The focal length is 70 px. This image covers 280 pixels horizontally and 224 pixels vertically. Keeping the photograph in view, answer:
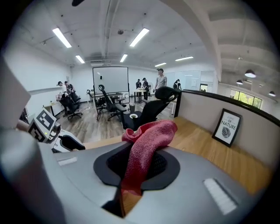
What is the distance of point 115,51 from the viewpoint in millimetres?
3540

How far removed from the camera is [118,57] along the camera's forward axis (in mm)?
4225

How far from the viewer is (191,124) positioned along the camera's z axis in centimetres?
45.1

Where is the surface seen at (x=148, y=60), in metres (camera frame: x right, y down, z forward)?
(0.929, -4.579, 5.349)

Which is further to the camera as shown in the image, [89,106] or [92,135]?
[89,106]

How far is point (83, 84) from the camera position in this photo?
13.162ft

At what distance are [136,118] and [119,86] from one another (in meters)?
1.595

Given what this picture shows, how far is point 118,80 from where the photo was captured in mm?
2202

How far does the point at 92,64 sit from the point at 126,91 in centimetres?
418.4

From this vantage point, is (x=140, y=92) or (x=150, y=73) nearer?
(x=140, y=92)

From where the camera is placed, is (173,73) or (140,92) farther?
(173,73)

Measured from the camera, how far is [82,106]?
11.717ft

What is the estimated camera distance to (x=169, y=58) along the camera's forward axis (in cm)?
469.9

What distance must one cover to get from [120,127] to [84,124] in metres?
1.238

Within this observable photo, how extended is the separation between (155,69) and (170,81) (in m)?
1.885

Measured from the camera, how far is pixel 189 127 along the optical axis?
0.424 metres

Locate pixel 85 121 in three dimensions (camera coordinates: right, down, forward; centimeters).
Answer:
(-190.5, 42.2, 197.5)

